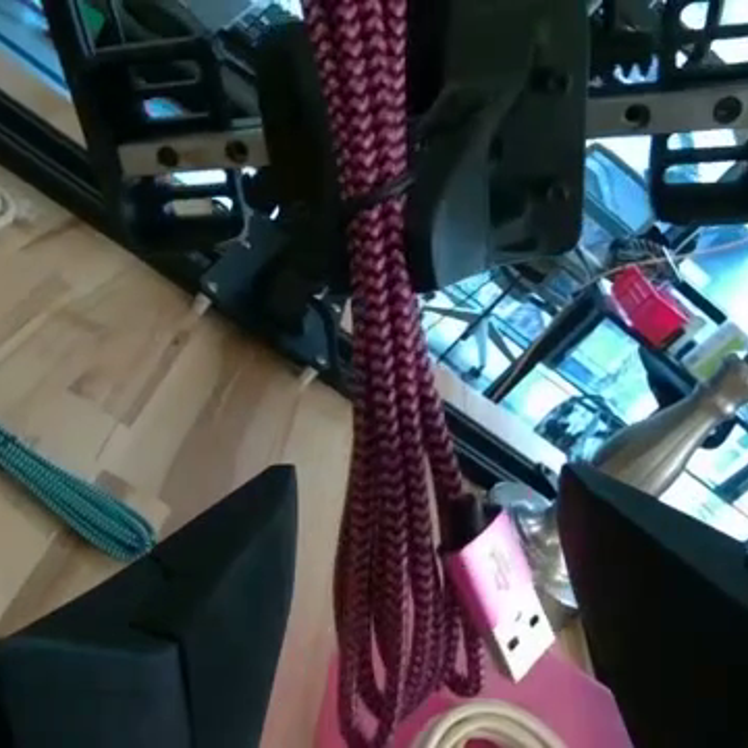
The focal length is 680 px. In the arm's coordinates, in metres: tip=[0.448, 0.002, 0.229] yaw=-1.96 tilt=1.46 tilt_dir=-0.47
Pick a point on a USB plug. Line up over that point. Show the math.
USB plug: pixel (503, 589)
Spot straight below the gripper: (415, 515)
Error right in the image: about 0.022 m
Error up in the image: about -0.001 m
Image right, in the arm's axes = (cos(yaw), sin(yaw)) = (cos(-1.96), sin(-1.96)) = (-0.379, -0.925)
Image up, in the arm's axes = (-sin(yaw), cos(yaw)) = (0.925, -0.379)
Move = error right * image right + error up * image up = 0.022 * (-0.379, -0.925) + (-0.001) * (0.925, -0.379) = (-0.009, -0.020) m
Goal = tip + move = (0.448, 0.002) + (-0.009, -0.020) = (0.439, -0.018) m
Distance to move = sqrt((-0.009)^2 + (-0.020)^2) = 0.022 m
Lined up before moving (within 0.02 m)? 0.022 >= 0.02, so no
